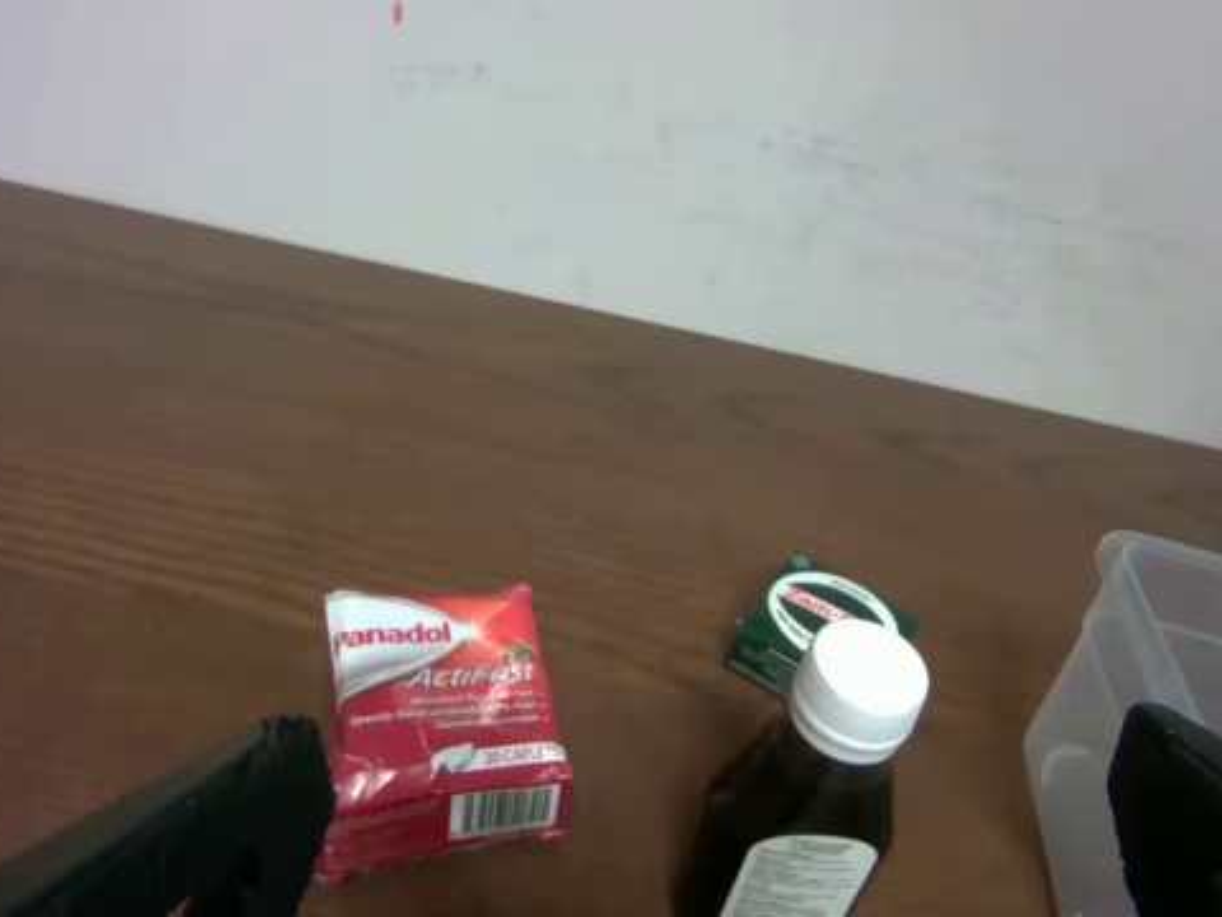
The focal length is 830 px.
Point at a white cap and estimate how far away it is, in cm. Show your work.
Position in the image: (861, 673)
Edges: (829, 756), (886, 630)
Apparent size = √((886 - 829)² + (756 - 630)²) = 138 px
Actual size ≈ 3.3 cm
Depth = focal length × actual size / apparent size = 830 × 3.3 / 138 = 19.8 cm
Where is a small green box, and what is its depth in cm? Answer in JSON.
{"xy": [810, 597], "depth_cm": 34.8}
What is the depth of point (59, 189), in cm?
57.0
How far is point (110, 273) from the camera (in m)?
0.496
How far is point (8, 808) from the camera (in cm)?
22.9
